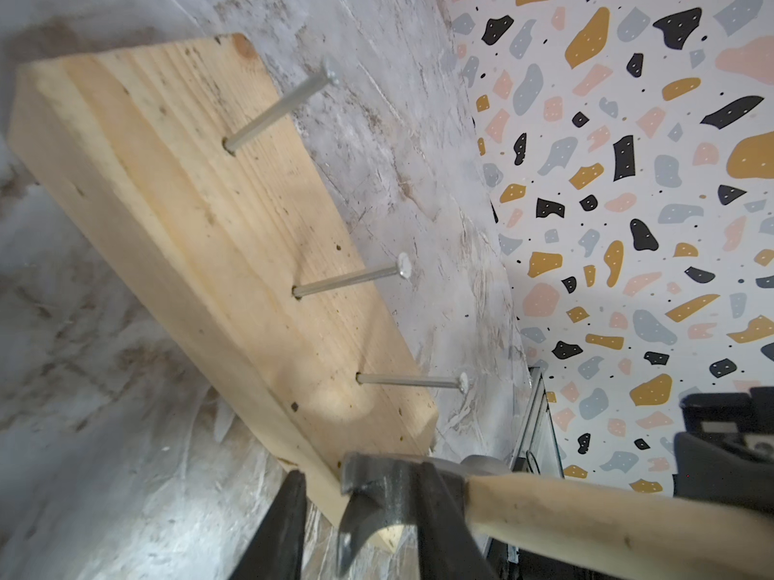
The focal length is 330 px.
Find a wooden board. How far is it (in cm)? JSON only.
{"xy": [212, 228], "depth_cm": 10.0}
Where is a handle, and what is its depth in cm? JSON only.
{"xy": [628, 534], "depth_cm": 8.7}
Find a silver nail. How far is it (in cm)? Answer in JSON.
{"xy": [366, 379], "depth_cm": 14.4}
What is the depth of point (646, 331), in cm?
50.0
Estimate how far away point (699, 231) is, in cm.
43.9
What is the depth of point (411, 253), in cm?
27.9
